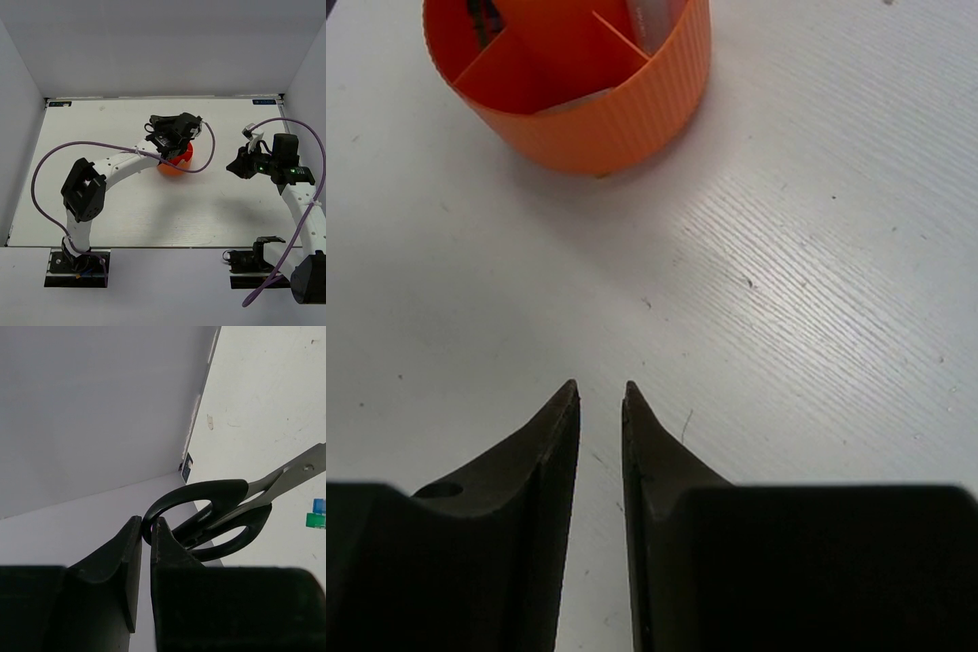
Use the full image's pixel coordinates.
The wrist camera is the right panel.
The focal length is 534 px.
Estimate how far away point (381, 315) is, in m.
0.371
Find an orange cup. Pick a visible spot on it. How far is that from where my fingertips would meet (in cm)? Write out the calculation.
Where the fingertips would meet: at (599, 393), depth: about 14.9 cm
Orange cup: at (582, 109), depth: about 24.5 cm
Ahead = object depth - fingertip depth = 24.5 - 14.9 = 9.6 cm
Right of the fingertips: about -1.2 cm
Down from the fingertips: about -12.1 cm
Distance = sqrt(ahead^2 + right^2 + down^2) = sqrt(9.6^2 + (-1.2)^2 + (-12.1)^2) = 15.5 cm
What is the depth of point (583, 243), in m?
0.340
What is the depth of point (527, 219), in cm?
35.2
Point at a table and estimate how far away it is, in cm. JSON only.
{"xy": [840, 272], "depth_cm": 29.8}
